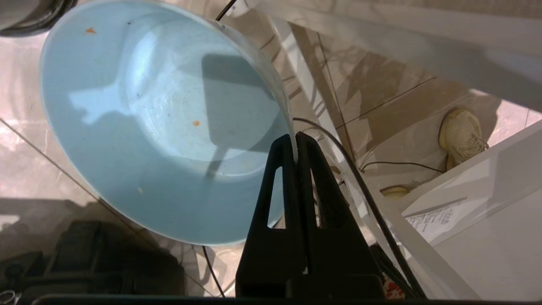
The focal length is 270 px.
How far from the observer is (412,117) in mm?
782

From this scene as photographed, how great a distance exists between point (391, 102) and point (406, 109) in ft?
0.229

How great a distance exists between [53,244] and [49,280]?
7.69 inches

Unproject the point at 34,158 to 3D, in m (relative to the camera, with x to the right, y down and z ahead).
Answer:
(-0.472, 0.007, 0.538)

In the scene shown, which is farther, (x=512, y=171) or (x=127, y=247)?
(x=127, y=247)

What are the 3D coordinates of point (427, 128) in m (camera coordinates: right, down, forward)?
(0.479, -0.081, 0.815)

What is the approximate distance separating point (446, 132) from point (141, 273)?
94.0 centimetres

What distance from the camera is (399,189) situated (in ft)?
3.039

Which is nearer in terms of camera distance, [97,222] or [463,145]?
[97,222]

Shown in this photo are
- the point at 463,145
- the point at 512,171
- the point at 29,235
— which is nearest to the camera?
the point at 512,171

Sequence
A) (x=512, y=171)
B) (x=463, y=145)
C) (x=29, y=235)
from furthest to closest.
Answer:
(x=463, y=145)
(x=29, y=235)
(x=512, y=171)

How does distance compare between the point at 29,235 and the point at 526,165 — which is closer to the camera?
the point at 526,165

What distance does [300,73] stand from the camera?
43.2 cm

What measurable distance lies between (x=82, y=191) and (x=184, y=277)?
1.190 ft

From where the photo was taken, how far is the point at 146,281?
58.4cm

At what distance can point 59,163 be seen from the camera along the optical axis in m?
0.556

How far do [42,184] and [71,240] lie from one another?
135 millimetres

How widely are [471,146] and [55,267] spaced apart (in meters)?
1.116

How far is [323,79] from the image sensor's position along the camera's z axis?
0.628 meters

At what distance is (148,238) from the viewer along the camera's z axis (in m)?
0.730

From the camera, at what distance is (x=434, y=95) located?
2.443 ft

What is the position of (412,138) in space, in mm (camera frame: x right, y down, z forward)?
(436, -51, 820)

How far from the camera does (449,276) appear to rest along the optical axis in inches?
13.21
